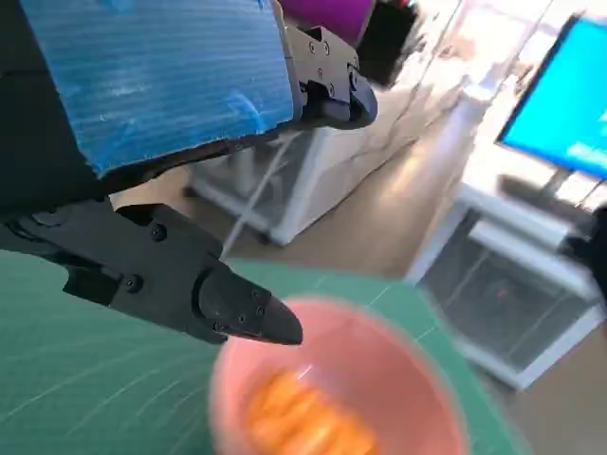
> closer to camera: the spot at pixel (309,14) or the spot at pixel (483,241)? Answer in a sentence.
Depth-wise, of the spot at pixel (309,14) and the spot at pixel (483,241), the nearer is the spot at pixel (483,241).
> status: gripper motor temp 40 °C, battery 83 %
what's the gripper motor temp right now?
40 °C
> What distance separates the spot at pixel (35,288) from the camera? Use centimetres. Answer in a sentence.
In camera coordinates, the spot at pixel (35,288) has a depth of 37 cm.
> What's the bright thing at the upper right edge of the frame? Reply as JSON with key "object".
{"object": "lit blue screen"}
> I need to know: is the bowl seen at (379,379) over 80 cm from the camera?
No.
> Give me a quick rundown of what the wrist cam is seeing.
The dark gripper fingers are over a green surface, with a pink bowl holding something orange below them. Behind that is a blurry room with pale cabinet-like furniture and a lit screen. The background is out of focus, so fine details there aren't readable.
